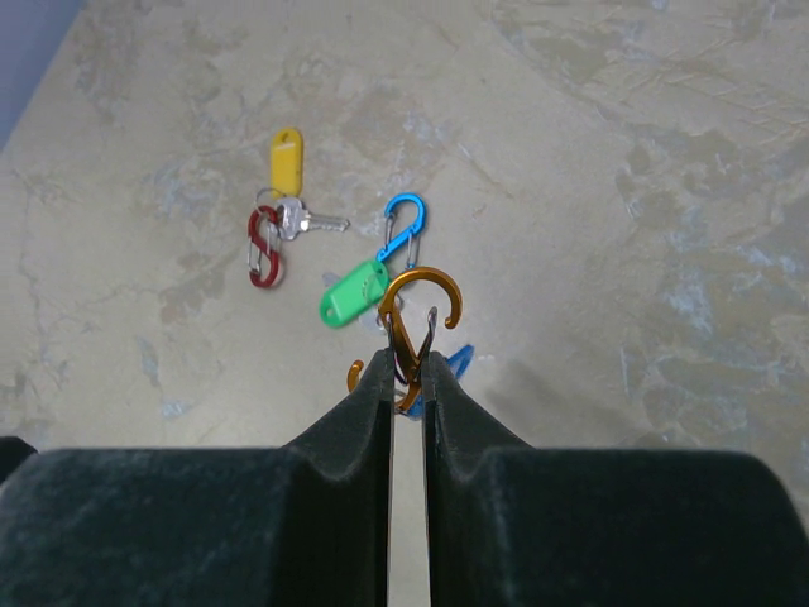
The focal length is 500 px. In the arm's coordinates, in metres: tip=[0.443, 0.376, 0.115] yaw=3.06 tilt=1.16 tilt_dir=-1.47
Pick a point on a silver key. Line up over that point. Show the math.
Silver key: pixel (296, 220)
Spot straight below the gripper: (492, 385)
Gap right in the image ≈ -0.112 m
Gap up in the image ≈ 0.100 m
Image right, in the arm's axes = (cos(yaw), sin(yaw)) = (cos(3.06), sin(3.06)) = (-0.997, 0.082)
Image up, in the arm's axes = (-sin(yaw), cos(yaw)) = (-0.082, -0.997)
Move = gap right × image right + gap up × image up = -0.112 × (-0.997, 0.082) + 0.100 × (-0.082, -0.997) = (0.103, -0.109) m
Target = tip + move = (0.443, 0.376) + (0.103, -0.109) = (0.546, 0.267) m
Length of the move = √(0.103² + (-0.109)²) = 0.150 m
Lined up already (within 0.02 m)? 0.150 ≥ 0.02, so no
